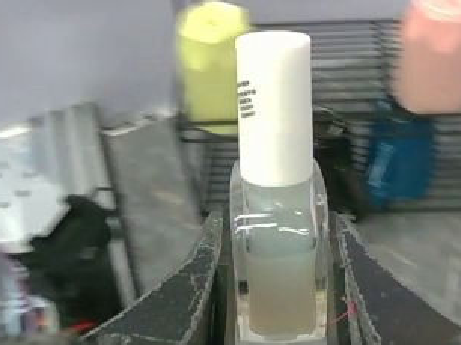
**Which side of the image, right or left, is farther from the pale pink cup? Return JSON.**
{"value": "left"}

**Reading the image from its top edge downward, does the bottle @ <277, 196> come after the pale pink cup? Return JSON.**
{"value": "yes"}

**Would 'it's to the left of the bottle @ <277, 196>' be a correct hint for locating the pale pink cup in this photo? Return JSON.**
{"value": "no"}

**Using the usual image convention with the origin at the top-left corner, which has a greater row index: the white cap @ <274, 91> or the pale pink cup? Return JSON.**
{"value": "the white cap"}

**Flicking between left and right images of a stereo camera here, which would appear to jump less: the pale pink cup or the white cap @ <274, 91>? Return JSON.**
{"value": "the pale pink cup"}

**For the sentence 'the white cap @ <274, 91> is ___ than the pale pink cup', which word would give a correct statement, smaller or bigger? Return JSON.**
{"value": "smaller"}

